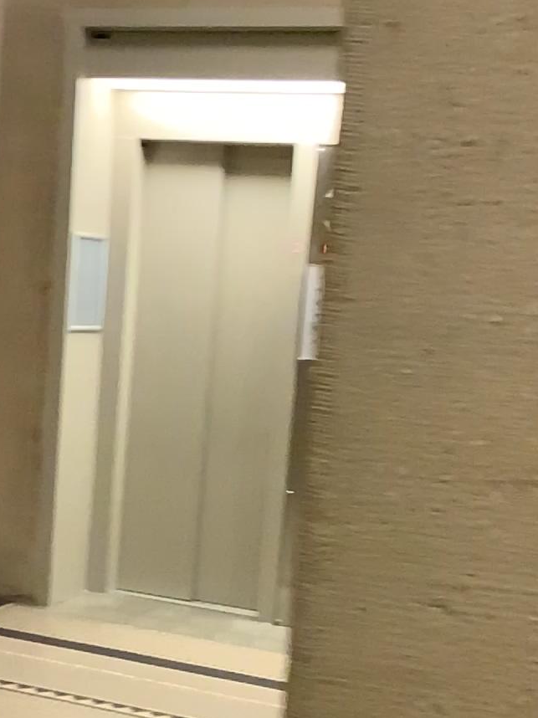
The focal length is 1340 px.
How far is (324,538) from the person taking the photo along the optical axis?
953 mm

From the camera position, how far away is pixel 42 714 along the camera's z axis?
4551mm

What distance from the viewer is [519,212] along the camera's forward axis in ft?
2.97

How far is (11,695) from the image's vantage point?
15.5 feet

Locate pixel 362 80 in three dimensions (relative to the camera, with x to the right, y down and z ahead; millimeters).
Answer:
(63, -189, 941)

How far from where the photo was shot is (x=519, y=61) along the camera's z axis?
0.90 meters

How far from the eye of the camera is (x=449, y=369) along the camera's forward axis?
924mm

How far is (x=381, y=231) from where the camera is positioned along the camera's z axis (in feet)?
3.07

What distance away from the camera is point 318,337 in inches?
37.3

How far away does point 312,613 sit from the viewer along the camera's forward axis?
96 centimetres

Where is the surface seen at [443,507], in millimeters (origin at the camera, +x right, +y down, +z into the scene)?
(121, 103, 928)
